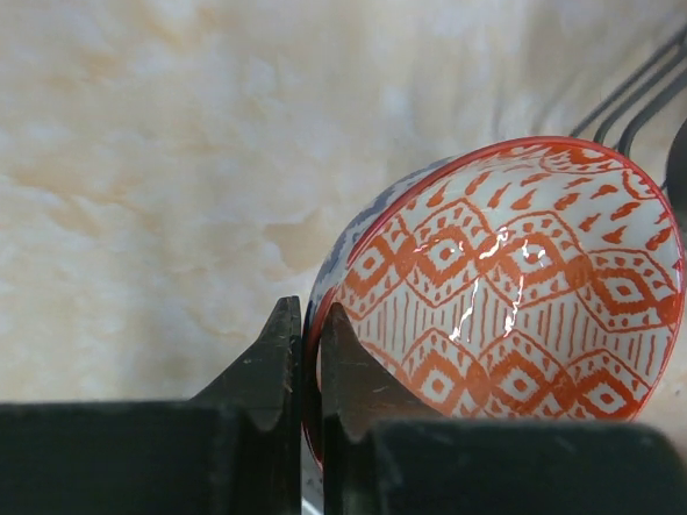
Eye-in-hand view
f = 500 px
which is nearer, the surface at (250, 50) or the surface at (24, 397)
surface at (250, 50)

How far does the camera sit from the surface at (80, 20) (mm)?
212

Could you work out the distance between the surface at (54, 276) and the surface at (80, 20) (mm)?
122

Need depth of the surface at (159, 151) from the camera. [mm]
231

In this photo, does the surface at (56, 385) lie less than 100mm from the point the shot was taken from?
no

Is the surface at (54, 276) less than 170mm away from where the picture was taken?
no

